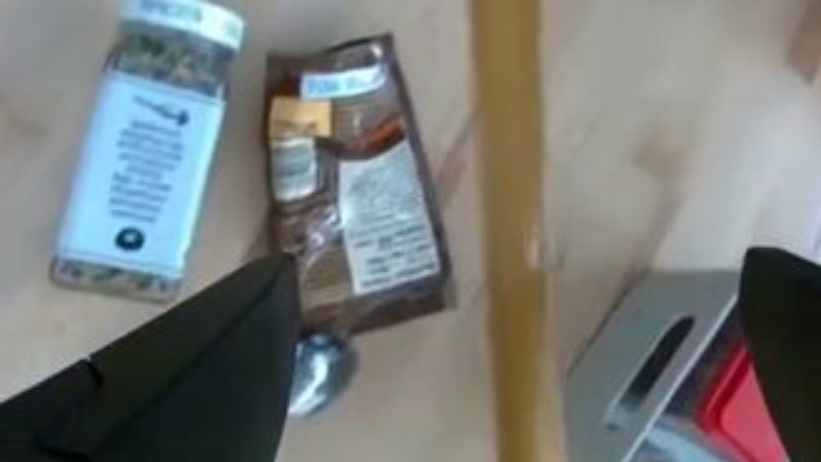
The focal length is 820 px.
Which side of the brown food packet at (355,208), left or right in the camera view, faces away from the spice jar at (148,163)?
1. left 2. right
2
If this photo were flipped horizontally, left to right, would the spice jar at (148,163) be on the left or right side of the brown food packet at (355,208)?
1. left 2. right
2
